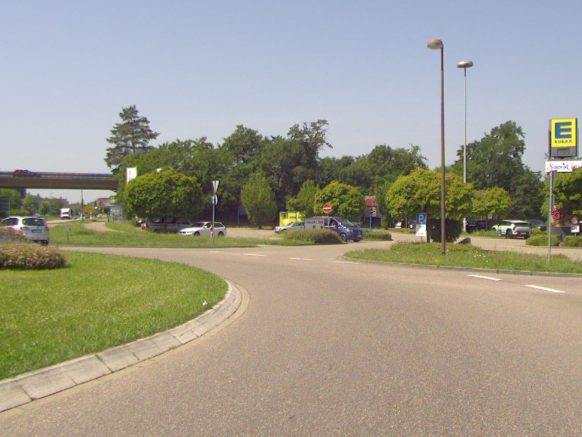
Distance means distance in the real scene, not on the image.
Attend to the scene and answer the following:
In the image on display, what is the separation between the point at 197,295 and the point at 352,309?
2.53 m

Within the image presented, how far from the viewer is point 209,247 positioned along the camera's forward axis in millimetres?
28076

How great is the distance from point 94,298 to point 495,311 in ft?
20.7

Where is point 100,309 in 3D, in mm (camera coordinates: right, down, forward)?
(-2654, 1218, 8221)

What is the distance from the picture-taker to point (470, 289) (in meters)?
12.4

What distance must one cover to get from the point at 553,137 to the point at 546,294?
3298 cm

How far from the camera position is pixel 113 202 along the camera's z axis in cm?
7835

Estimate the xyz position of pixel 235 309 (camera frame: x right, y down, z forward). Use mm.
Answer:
(-897, 1394, 9466)

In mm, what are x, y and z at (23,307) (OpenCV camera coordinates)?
(-3646, 1164, 8018)

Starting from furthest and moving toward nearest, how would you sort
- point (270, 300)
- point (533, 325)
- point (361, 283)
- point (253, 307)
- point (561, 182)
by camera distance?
point (561, 182), point (361, 283), point (270, 300), point (253, 307), point (533, 325)

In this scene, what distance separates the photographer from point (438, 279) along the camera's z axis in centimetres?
1447

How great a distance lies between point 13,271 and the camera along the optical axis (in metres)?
11.8

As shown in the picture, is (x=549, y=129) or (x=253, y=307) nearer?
(x=253, y=307)

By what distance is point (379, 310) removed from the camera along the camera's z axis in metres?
9.19

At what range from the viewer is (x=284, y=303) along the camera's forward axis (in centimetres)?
998

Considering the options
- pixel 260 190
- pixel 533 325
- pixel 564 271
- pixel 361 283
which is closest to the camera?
pixel 533 325

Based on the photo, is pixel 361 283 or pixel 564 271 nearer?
pixel 361 283

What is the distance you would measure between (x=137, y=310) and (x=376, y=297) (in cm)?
448

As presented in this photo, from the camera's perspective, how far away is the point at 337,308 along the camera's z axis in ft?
31.3

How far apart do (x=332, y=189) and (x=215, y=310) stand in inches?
1693

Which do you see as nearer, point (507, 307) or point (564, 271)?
point (507, 307)

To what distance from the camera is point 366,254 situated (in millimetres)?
22941

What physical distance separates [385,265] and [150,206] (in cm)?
3211
